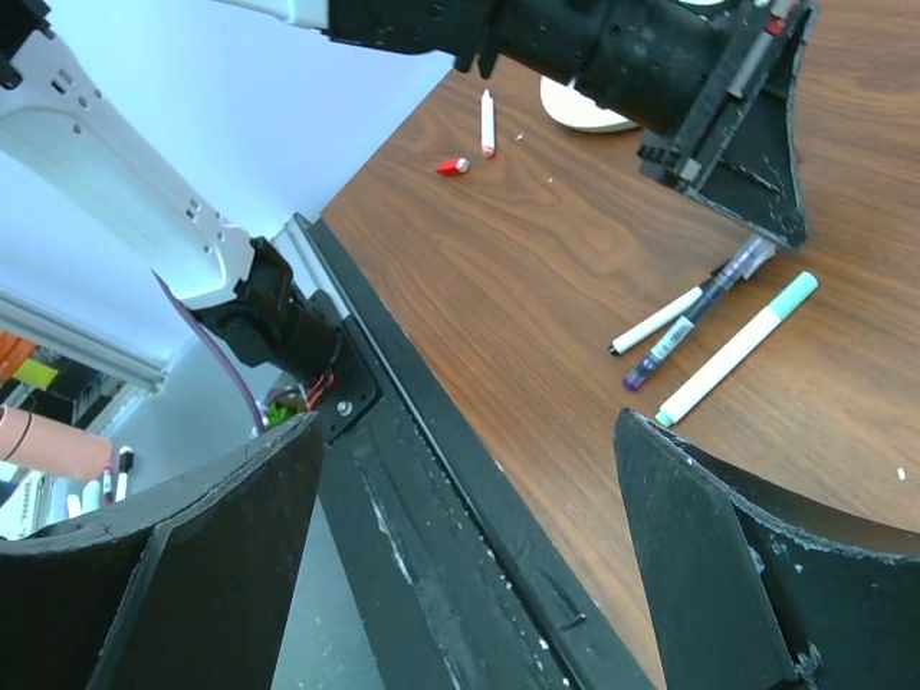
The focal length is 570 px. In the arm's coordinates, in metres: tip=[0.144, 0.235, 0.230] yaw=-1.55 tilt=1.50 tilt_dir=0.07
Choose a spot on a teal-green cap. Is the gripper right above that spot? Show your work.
Teal-green cap: pixel (794, 295)
Spot straight below the gripper: (704, 581)
Gap right in the image ≈ 0.089 m
Gap up in the image ≈ 0.146 m
Image right, in the arm's axes = (cos(yaw), sin(yaw)) = (cos(-1.55), sin(-1.55)) = (0.021, -1.000)
Image up, in the arm's axes = (-sin(yaw), cos(yaw)) = (1.000, 0.021)
Move = gap right × image right + gap up × image up = 0.089 × (0.021, -1.000) + 0.146 × (1.000, 0.021) = (0.148, -0.086) m
Goal = tip + move = (0.144, 0.235) + (0.148, -0.086) = (0.292, 0.149) m
Distance to move = √(0.148² + (-0.086)²) = 0.171 m
Lined up (within 0.02 m)? 0.171 ≥ 0.02, so no
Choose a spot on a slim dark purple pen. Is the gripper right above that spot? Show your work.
Slim dark purple pen: pixel (677, 342)
Spot straight below the gripper: (704, 581)
Gap right in the image ≈ 0.018 m (measured parallel to the ground, though from here the point appears left of the landing spot)
Gap up in the image ≈ 0.142 m
Image right, in the arm's axes = (cos(yaw), sin(yaw)) = (cos(-1.55), sin(-1.55)) = (0.021, -1.000)
Image up, in the arm's axes = (-sin(yaw), cos(yaw)) = (1.000, 0.021)
Move = gap right × image right + gap up × image up = 0.018 × (0.021, -1.000) + 0.142 × (1.000, 0.021) = (0.142, -0.015) m
Goal = tip + move = (0.144, 0.235) + (0.142, -0.015) = (0.286, 0.220) m
Distance to move = √(0.142² + (-0.015)²) = 0.143 m
Lined up (within 0.02 m)? 0.143 ≥ 0.02, so no
